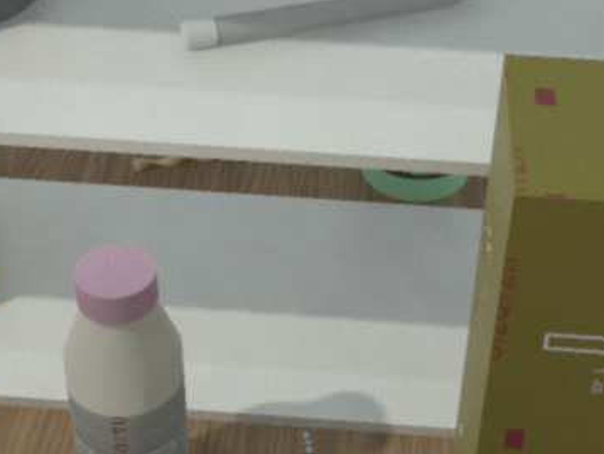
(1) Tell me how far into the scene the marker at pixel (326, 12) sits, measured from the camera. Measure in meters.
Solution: 0.551 m
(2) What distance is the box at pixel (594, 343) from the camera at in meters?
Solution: 0.397 m
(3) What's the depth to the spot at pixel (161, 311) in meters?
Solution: 0.486 m
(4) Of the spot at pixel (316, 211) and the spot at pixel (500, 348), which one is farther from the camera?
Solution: the spot at pixel (316, 211)
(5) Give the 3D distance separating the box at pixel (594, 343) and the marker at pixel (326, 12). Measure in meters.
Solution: 0.215 m
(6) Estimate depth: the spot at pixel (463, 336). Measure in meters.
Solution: 0.626 m
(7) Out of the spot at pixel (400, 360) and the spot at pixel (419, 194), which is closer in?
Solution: the spot at pixel (400, 360)
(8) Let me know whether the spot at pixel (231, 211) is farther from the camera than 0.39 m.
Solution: yes
